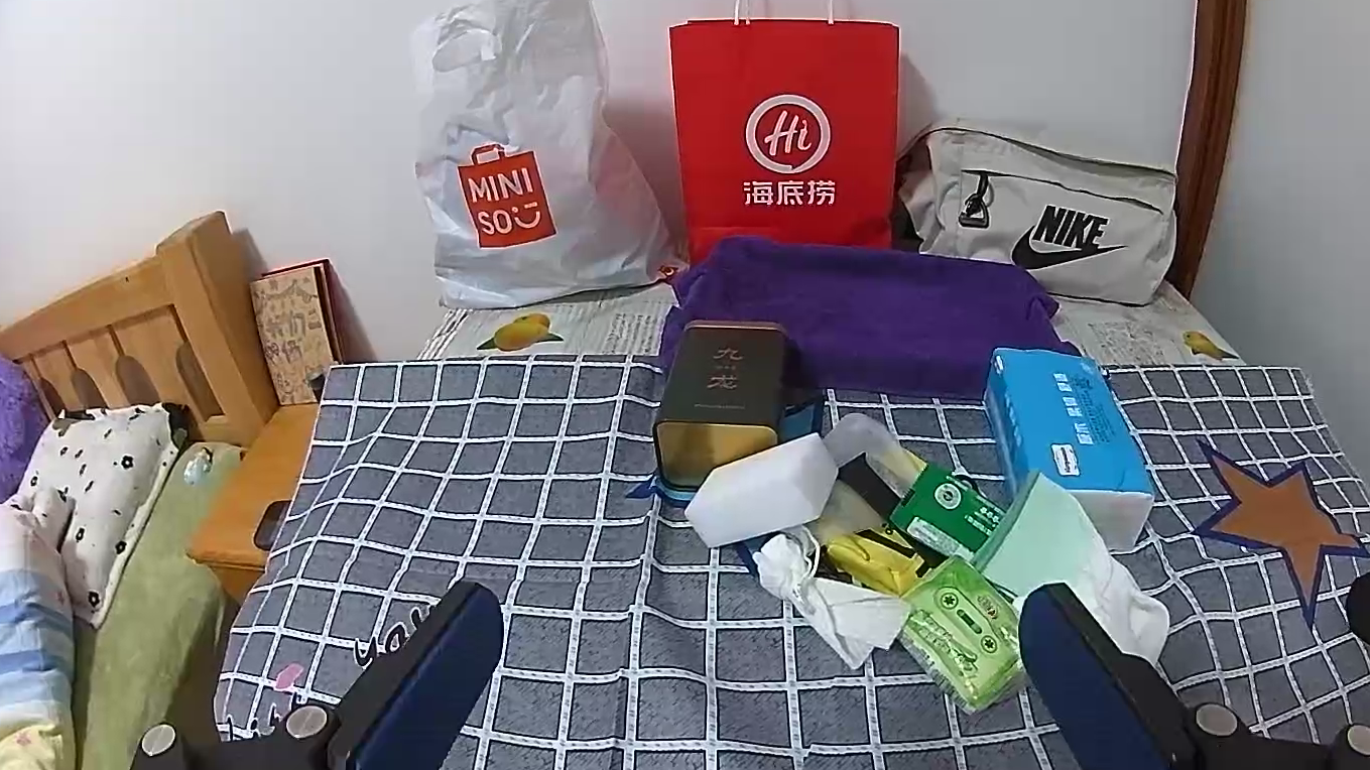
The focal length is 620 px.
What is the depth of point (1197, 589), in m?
0.307
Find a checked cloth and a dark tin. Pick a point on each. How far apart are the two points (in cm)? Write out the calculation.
Checked cloth: pixel (532, 518), depth: about 39.3 cm
Dark tin: pixel (724, 382), depth: about 40.9 cm
Gap across the image: about 15.8 cm
Depth gap = 40.9 - 39.3 = 1.6 cm
Straight-line distance = sqrt(gap across the image^2 + depth gap^2) = sqrt(15.8^2 + 1.6^2) = 15.9 cm
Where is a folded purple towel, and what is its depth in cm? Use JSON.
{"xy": [865, 306], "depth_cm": 60.3}
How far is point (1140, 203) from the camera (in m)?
0.601
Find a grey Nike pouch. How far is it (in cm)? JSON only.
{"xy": [1046, 216], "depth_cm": 60.1}
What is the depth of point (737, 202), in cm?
63.3
